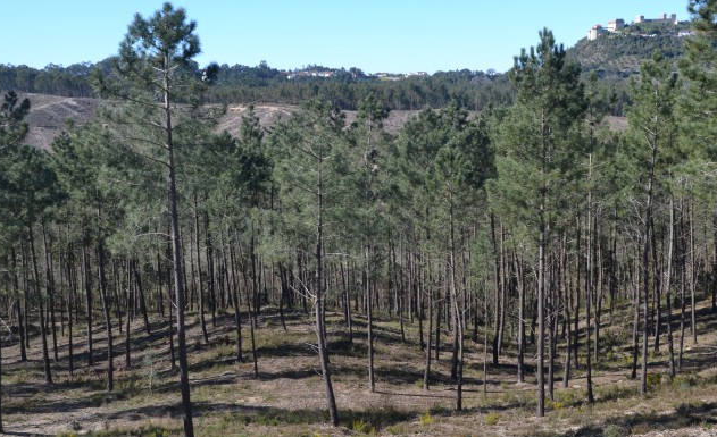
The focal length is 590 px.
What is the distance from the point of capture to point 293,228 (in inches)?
942

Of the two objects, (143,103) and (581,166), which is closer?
(143,103)

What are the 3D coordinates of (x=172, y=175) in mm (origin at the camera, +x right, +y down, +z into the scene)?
(-5074, -1180, 16193)

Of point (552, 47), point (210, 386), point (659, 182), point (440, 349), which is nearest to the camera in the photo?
point (552, 47)

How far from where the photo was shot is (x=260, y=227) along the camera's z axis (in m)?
33.0

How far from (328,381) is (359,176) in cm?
779

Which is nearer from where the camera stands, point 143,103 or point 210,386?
point 143,103

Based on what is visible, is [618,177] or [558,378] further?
[558,378]

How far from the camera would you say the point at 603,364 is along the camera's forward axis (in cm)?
3368

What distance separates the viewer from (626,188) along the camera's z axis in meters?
25.4

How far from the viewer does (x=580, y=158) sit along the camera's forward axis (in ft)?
67.5

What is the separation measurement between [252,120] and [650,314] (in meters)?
34.8

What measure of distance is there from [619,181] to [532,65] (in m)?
9.93

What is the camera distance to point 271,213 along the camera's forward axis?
24.0 metres

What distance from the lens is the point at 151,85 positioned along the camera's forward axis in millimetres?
16034

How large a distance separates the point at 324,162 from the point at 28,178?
10.5 m

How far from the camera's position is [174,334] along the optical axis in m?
42.2

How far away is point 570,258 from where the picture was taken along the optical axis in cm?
3495

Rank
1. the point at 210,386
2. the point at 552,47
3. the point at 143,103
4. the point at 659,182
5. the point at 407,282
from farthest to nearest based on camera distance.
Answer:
the point at 407,282
the point at 210,386
the point at 659,182
the point at 552,47
the point at 143,103

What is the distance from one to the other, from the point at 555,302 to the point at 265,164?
23840 millimetres

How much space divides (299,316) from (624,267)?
29.6 metres

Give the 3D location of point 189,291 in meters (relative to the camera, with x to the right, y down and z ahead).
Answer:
(-18.14, 7.79, 63.85)

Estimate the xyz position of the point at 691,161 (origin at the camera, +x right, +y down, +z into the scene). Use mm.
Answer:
(8797, -1501, 15350)
